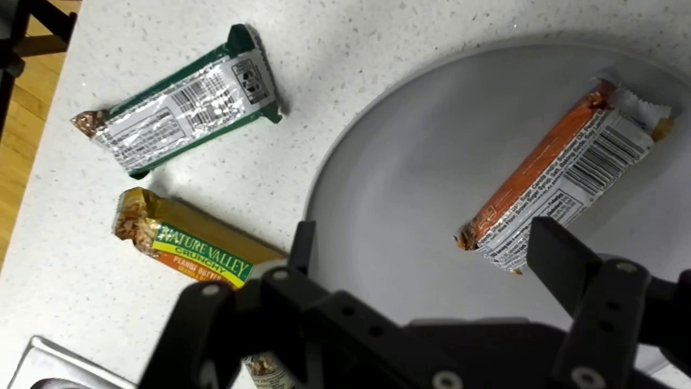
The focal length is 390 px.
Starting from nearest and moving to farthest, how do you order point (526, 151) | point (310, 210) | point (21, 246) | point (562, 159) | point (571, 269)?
point (571, 269) → point (562, 159) → point (526, 151) → point (310, 210) → point (21, 246)

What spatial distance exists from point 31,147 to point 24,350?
123.0 centimetres

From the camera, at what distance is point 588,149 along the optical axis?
199 millimetres

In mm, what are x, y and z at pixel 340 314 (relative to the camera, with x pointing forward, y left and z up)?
(89, 2, -28)

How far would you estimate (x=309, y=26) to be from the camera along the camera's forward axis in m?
0.22

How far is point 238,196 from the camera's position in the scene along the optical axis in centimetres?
27.1

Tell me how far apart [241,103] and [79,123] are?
11.2 cm

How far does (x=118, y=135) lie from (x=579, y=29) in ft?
0.87

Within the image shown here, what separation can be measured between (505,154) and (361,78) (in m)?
0.10

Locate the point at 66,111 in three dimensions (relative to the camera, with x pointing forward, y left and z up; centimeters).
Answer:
(26.0, 18.6, 5.2)

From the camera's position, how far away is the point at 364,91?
0.754ft

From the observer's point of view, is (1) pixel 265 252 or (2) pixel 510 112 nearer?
(2) pixel 510 112

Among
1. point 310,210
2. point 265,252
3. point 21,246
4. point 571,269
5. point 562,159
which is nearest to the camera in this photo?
point 571,269

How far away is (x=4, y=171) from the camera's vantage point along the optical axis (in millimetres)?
1364

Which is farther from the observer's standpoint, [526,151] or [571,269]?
[526,151]

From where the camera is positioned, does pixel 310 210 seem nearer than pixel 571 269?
No

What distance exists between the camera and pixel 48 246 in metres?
0.31

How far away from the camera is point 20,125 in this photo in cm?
127.5

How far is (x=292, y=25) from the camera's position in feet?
0.72

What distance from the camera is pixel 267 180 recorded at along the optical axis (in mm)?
263

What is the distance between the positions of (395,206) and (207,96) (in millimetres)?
131

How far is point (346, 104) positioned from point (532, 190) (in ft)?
0.38

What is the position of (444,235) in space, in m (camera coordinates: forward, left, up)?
(0.260, -0.063, -0.030)
